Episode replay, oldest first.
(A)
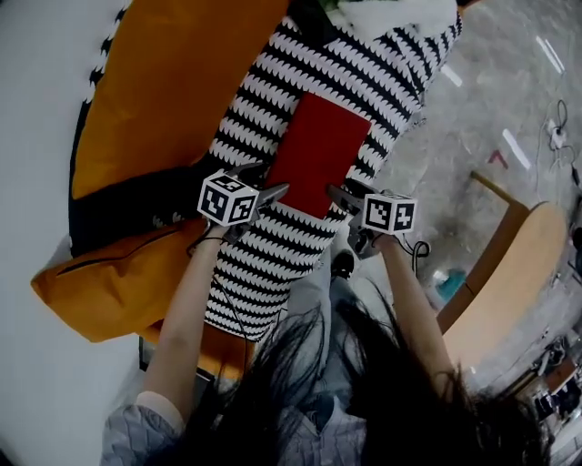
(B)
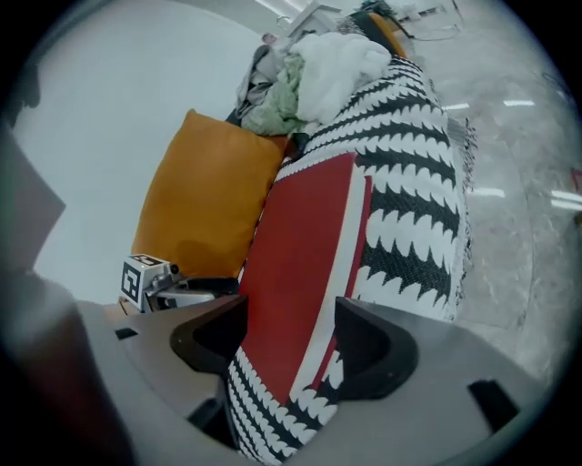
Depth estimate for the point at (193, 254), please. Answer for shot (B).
Roughly 33.0cm

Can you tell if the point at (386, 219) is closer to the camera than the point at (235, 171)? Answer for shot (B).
Yes

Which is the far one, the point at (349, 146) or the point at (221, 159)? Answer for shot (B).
The point at (221, 159)

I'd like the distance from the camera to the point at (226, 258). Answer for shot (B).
Roughly 37.4cm

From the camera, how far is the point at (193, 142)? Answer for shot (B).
Roughly 30.6cm

